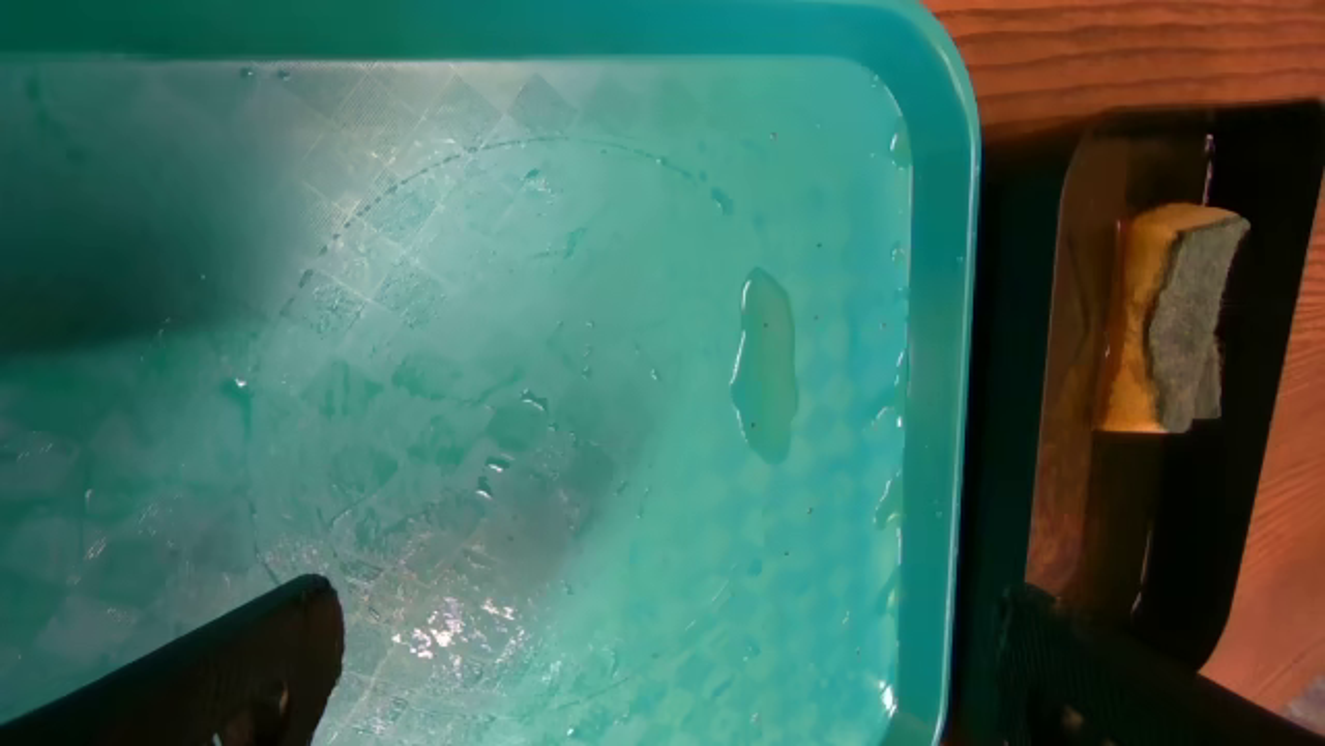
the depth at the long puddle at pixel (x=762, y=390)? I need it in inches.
8.1 inches.
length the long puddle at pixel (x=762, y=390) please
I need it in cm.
6.0 centimetres.
